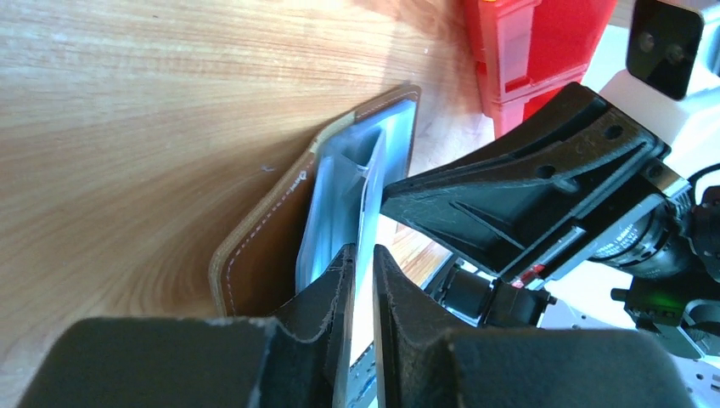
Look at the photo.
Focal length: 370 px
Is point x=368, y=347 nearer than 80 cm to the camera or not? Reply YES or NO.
YES

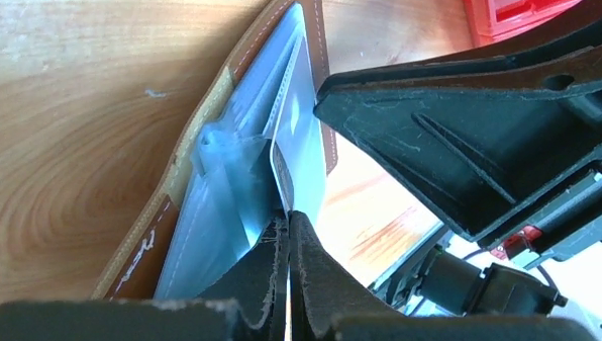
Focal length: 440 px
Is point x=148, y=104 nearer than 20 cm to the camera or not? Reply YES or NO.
YES

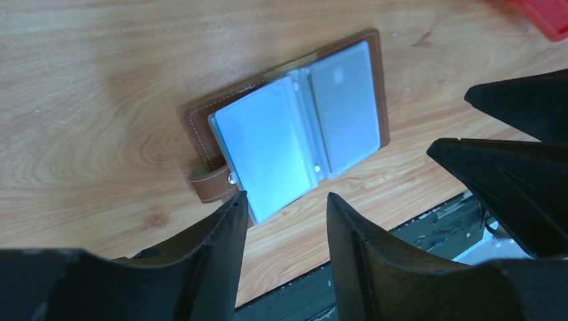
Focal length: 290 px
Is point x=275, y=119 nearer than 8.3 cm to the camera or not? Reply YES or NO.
NO

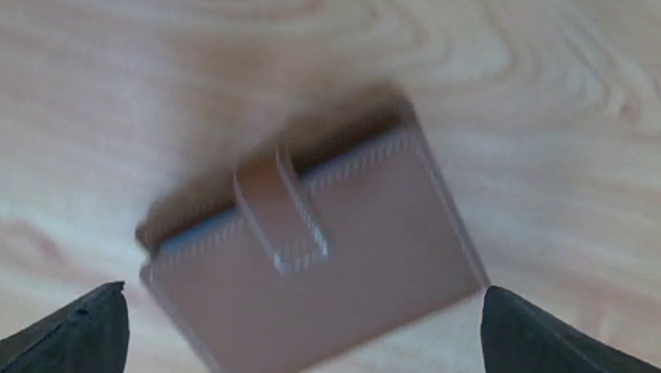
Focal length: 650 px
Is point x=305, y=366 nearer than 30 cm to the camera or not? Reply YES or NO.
YES

